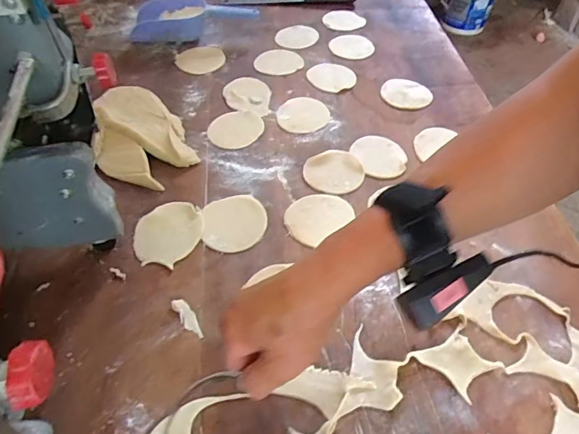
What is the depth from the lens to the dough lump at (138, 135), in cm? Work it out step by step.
Edges: (95, 160), (200, 160)
Physical span across the view: about 14.8 cm
Span in pixels = 200 - 95 = 105 px
Focal length: about 430 px
Depth = focal length * physical span / span in pixels = 430 * 14.8 / 105 = 60.6 cm
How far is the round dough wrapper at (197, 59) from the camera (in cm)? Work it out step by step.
Edges: (175, 64), (225, 55)
Physical span across the view: about 8.9 cm
Span in pixels = sqrt((225 - 175)^2 + (64 - 55)^2) = 51 px
Depth = focal length * physical span / span in pixels = 430 * 8.9 / 51 = 75.0 cm
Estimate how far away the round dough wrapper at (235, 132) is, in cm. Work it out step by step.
Edges: (207, 136), (264, 124)
Physical span across the view: about 8.6 cm
Span in pixels = sqrt((264 - 207)^2 + (136 - 124)^2) = 58 px
Depth = focal length * physical span / span in pixels = 430 * 8.6 / 58 = 63.8 cm
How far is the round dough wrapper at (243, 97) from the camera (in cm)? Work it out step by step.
Edges: (222, 94), (271, 94)
Physical span across the view: about 7.8 cm
Span in pixels = 271 - 222 = 49 px
Depth = focal length * physical span / span in pixels = 430 * 7.8 / 49 = 68.4 cm
